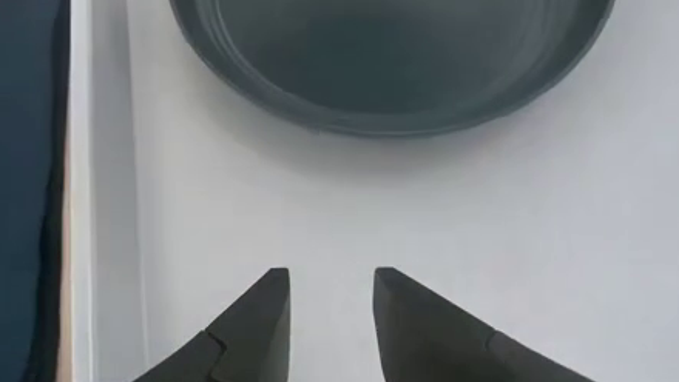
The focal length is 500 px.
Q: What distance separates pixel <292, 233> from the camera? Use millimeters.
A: 215 millimeters
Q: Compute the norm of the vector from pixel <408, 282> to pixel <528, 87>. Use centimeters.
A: 14.6 centimeters
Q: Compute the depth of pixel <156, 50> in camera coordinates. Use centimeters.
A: 24.3 centimeters
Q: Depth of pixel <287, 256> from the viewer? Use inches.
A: 8.3 inches
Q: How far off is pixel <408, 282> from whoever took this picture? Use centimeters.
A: 9.8 centimeters
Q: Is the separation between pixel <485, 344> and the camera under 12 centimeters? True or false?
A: true
